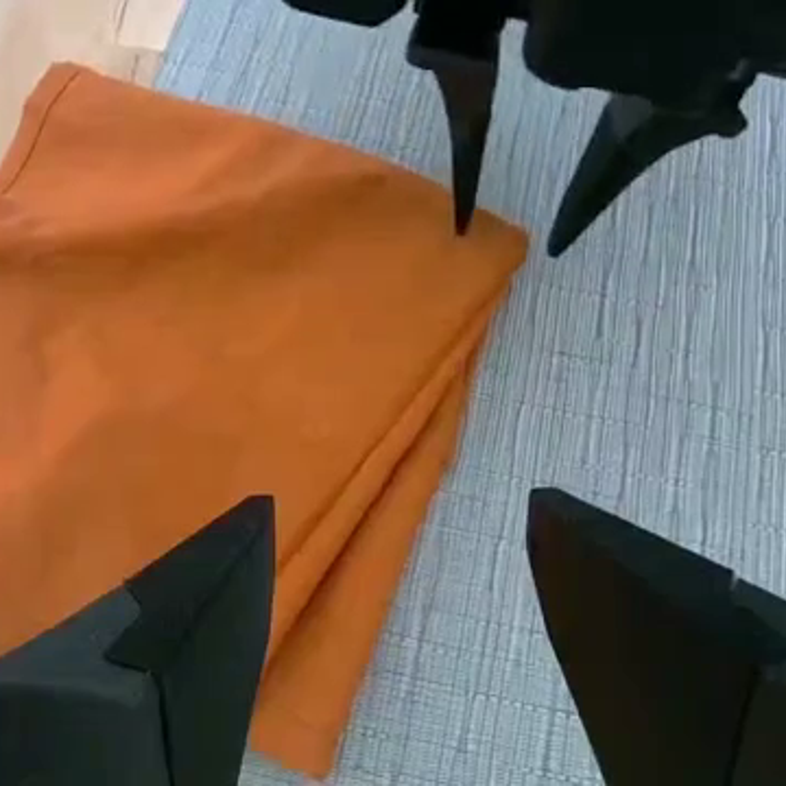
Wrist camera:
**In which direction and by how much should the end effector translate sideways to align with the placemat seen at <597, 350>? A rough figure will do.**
right 10 cm

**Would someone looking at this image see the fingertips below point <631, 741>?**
no

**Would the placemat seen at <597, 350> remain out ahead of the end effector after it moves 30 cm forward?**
no

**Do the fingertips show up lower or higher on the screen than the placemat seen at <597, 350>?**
lower

